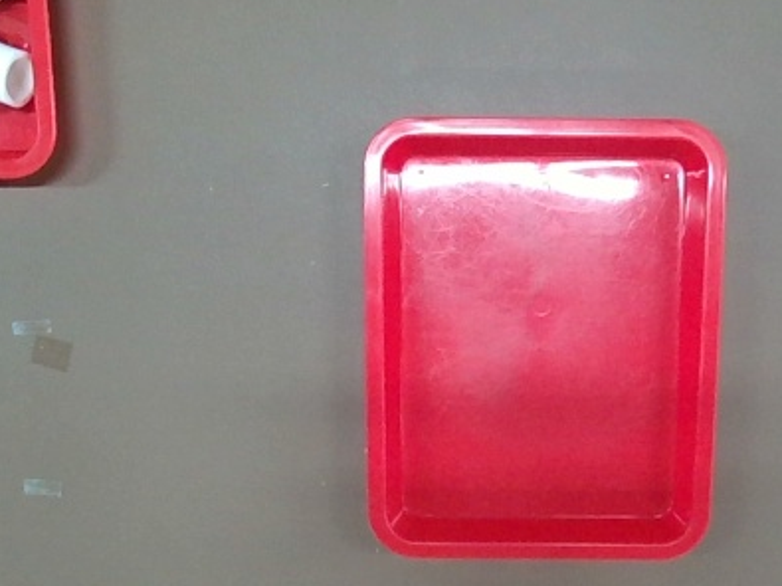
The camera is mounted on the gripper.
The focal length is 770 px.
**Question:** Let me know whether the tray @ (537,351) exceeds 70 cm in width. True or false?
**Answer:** False

